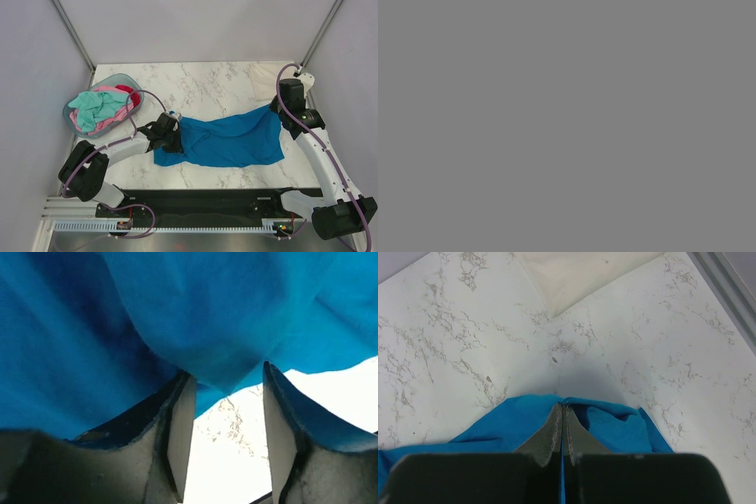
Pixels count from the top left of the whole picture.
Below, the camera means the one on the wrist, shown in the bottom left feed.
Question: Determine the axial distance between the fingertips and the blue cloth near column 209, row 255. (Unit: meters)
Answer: 0.025 meters

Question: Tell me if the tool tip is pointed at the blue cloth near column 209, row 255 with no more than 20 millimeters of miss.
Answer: no

